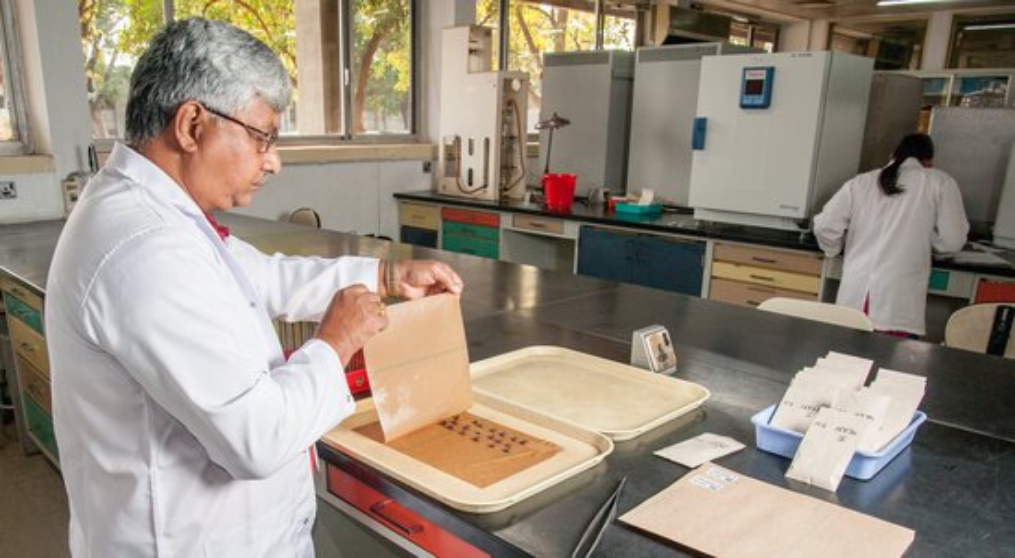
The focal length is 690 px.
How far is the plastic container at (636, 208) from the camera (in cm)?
419.5
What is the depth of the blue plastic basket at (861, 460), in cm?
117.2
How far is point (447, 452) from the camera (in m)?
1.143
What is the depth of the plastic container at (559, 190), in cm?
447.7
